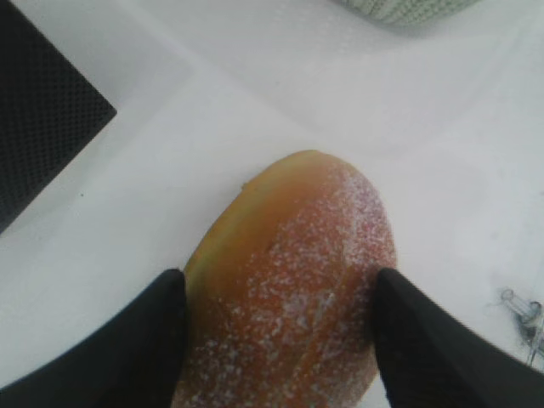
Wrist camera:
I want to point straight at the bread at [297, 271]. In my camera view, up or down?
up

what depth is the bread at [297, 271] at
A rough figure will do.
about 11cm

